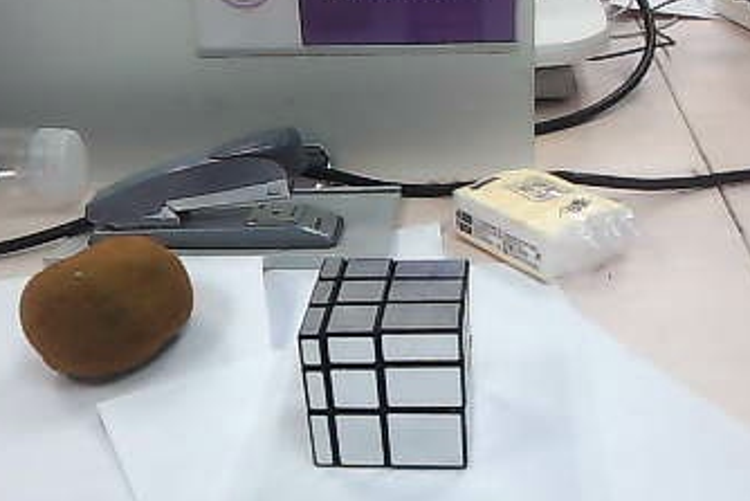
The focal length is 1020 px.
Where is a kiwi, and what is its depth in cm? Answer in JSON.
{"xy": [104, 311], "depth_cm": 42.8}
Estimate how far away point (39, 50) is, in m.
0.598
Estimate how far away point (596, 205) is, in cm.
49.9
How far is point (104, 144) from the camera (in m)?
0.621
